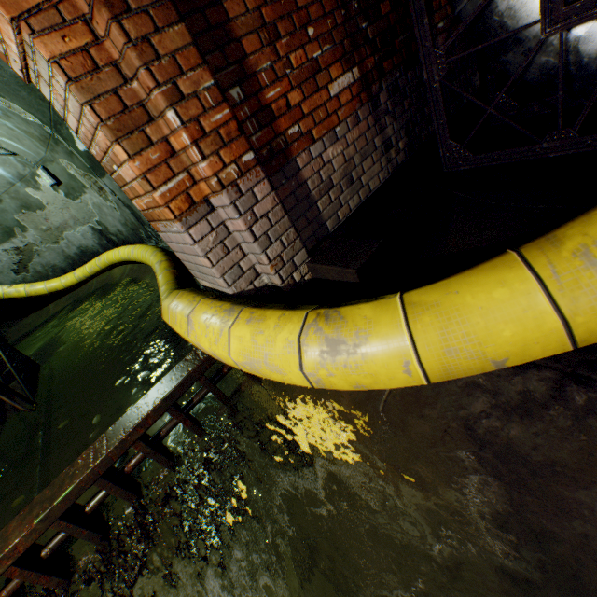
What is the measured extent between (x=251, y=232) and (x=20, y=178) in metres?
8.77

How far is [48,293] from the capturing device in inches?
340

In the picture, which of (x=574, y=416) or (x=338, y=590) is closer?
(x=574, y=416)

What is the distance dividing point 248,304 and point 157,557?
75.5 inches

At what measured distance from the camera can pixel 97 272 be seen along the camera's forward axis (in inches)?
342

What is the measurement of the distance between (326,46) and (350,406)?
257 centimetres

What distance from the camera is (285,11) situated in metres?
1.93

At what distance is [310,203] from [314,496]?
200 centimetres

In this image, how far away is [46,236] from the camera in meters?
8.38

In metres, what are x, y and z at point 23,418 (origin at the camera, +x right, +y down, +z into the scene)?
(-4.13, 1.80, 4.49)

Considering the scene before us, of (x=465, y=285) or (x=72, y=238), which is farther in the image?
(x=72, y=238)

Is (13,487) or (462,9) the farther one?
(13,487)

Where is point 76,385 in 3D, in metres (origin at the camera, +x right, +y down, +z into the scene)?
(-3.59, 1.41, 4.84)

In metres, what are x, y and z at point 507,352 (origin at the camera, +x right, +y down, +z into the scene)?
(0.74, 0.19, 1.06)

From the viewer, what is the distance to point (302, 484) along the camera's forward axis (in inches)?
73.1

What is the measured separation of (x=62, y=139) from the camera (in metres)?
5.31

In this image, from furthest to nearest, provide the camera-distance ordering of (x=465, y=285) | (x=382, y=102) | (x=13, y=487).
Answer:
1. (x=13, y=487)
2. (x=382, y=102)
3. (x=465, y=285)

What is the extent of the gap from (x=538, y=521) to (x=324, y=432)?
1.13 m

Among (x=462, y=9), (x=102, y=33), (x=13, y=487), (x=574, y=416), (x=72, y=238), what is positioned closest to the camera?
(x=574, y=416)

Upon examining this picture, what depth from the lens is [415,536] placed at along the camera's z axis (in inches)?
55.8

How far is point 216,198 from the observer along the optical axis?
6.14 feet

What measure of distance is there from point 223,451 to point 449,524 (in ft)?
5.75

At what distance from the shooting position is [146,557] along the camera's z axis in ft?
6.96
